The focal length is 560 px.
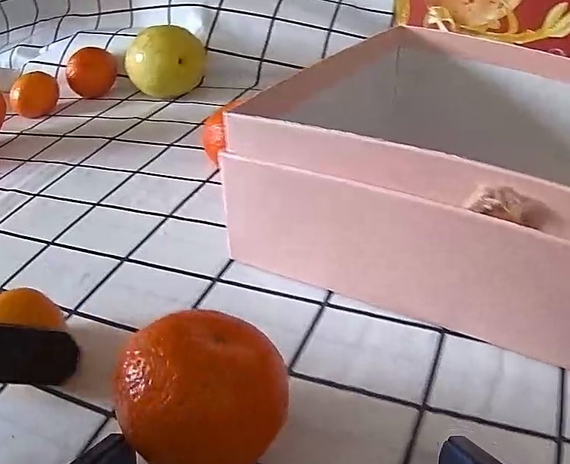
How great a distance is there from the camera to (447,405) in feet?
0.569

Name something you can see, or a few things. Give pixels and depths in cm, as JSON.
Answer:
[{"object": "pink box", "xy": [470, 285], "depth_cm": 18.9}, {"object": "larger tangerine", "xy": [200, 391], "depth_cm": 11.9}]

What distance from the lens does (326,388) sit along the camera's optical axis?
0.600 ft

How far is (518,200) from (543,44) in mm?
210

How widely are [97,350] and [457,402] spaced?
5.20 inches

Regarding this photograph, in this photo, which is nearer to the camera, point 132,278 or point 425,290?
point 425,290

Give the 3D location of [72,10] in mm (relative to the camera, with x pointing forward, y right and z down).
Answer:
(528, -219, -237)

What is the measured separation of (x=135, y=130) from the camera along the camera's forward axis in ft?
1.269

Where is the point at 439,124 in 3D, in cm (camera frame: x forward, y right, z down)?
(36.3, 10.3, -7.4)

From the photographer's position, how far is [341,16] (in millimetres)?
453

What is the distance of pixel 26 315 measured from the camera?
0.175 metres

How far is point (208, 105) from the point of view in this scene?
424 millimetres

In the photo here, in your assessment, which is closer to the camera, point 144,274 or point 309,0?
point 144,274

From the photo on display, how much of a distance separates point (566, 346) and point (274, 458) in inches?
4.27

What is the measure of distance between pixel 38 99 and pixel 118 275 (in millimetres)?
258

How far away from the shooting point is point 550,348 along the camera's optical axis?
0.182m

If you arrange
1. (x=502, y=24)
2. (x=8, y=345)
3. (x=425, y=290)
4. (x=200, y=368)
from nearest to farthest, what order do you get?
(x=200, y=368), (x=8, y=345), (x=425, y=290), (x=502, y=24)

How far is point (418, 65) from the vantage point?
13.97 inches
